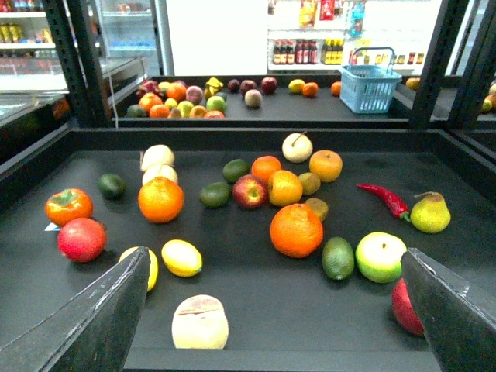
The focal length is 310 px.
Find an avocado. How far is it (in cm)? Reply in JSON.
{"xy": [339, 258], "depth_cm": 53.8}
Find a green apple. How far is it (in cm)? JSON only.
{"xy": [380, 256], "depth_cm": 52.3}
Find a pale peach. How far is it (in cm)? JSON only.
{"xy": [200, 321], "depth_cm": 41.1}
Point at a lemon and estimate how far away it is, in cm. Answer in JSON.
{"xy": [182, 258], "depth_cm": 53.9}
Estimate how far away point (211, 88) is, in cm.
164.1
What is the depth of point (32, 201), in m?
0.77
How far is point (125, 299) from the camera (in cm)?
8.3
